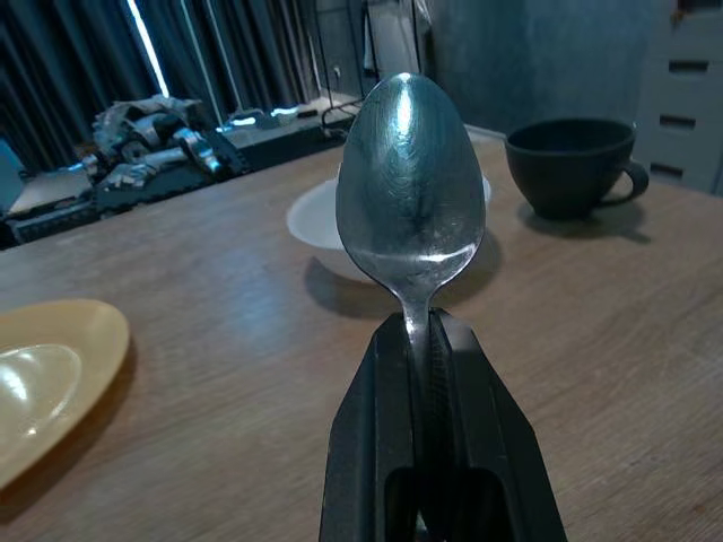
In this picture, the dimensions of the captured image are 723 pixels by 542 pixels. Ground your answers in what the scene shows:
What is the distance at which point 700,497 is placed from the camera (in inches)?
6.55

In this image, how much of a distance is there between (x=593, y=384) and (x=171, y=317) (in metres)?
0.265

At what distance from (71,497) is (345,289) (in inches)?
7.45

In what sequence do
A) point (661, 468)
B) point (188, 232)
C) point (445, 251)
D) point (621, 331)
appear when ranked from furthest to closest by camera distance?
point (188, 232), point (621, 331), point (661, 468), point (445, 251)

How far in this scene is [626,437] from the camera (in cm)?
18.9

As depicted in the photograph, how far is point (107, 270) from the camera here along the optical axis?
41.1cm

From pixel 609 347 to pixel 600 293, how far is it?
0.160ft

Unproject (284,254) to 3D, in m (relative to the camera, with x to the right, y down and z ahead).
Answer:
(-0.066, -0.009, 0.388)

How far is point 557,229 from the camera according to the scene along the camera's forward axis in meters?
0.344

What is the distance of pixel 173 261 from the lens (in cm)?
40.6

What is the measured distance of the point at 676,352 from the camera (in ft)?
0.737

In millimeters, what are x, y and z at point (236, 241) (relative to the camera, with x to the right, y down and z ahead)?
(-117, -23, 426)

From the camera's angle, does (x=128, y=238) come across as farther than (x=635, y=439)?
Yes

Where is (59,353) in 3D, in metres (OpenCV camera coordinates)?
(-0.198, 0.058, 0.298)

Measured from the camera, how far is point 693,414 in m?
0.194

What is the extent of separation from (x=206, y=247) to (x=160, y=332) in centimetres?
13.1

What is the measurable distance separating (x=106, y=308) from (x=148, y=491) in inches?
6.27

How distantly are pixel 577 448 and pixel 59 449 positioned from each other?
0.245 meters

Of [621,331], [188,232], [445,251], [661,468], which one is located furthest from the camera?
[188,232]

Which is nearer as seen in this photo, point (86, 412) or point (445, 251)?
point (445, 251)

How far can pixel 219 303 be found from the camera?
1.086 ft

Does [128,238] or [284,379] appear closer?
[284,379]

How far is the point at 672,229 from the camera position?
32.3 centimetres
